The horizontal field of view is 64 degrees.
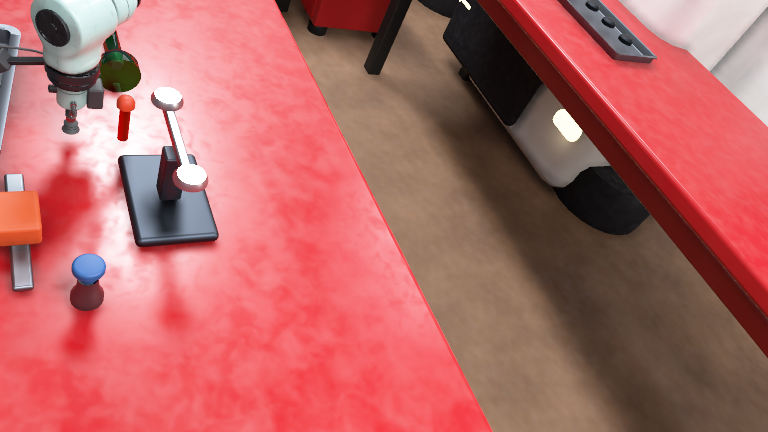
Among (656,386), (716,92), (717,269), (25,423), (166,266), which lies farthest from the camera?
(656,386)

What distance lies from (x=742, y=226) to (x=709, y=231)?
0.365 feet

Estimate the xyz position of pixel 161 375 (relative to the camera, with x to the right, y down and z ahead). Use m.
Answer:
(-0.278, 0.199, 0.761)

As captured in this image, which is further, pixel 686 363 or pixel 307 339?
pixel 686 363

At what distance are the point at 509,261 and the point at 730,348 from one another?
3.515 feet

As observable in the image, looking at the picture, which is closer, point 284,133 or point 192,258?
point 192,258

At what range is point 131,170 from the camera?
0.937 meters

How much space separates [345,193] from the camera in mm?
1106

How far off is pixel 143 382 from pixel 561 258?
2.152 m

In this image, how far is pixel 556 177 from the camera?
283.8 centimetres

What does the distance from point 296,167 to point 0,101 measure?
1.524ft

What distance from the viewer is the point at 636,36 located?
2.155 meters

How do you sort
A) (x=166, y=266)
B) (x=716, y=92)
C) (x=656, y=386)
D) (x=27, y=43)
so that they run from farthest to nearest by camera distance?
(x=656, y=386) > (x=716, y=92) > (x=27, y=43) > (x=166, y=266)

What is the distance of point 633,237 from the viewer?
115.49 inches

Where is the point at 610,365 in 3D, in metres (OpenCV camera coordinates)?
(0.854, 0.564, 2.300)

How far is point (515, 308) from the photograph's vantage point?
231.6cm

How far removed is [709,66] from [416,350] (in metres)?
2.206

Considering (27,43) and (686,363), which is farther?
(686,363)

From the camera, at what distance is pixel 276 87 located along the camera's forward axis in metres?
1.240

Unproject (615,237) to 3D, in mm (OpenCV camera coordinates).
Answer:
(1092, 101, 2877)

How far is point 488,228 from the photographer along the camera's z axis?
8.448ft

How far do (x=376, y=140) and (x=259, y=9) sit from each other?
1315mm

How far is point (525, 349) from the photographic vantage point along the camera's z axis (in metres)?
2.196
